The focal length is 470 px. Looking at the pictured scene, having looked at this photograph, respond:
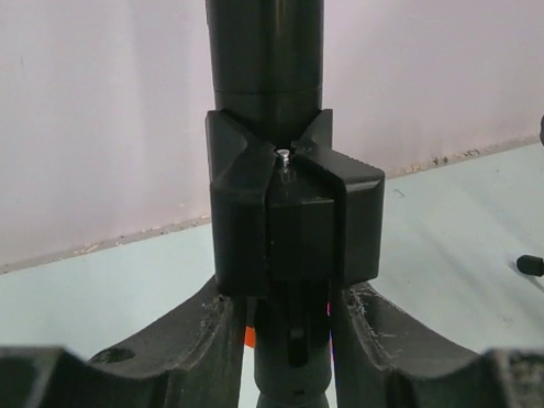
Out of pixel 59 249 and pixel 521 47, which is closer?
pixel 59 249

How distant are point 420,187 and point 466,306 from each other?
15.9 centimetres

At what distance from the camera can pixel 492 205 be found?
46.5 cm

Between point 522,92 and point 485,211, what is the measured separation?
0.593 ft

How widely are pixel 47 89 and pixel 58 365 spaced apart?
0.368m

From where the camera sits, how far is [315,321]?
116mm

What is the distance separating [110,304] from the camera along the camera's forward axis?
14.89 inches

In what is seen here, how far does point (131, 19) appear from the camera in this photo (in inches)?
13.77

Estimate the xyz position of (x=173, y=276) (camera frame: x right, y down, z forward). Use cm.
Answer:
(-8.2, 6.1, 40.0)

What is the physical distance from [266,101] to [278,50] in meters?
0.012

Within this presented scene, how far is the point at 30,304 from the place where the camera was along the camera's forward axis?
38.1 cm

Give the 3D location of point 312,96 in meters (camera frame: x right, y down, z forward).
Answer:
(0.010, -0.025, 0.112)

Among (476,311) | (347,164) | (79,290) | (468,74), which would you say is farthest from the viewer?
(468,74)

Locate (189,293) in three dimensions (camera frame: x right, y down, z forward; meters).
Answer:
(-0.066, 0.072, 0.385)

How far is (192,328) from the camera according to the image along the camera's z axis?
8.8 centimetres

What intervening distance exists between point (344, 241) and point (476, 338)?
296 millimetres

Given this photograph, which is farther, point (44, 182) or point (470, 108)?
point (470, 108)

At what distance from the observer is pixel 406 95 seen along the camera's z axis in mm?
480

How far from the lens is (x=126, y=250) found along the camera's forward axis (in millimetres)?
427

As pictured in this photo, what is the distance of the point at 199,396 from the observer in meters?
0.067

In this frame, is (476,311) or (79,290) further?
(79,290)

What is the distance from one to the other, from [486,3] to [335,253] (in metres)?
0.450

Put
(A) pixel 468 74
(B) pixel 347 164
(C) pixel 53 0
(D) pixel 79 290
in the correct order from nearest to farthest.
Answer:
(B) pixel 347 164 → (C) pixel 53 0 → (D) pixel 79 290 → (A) pixel 468 74
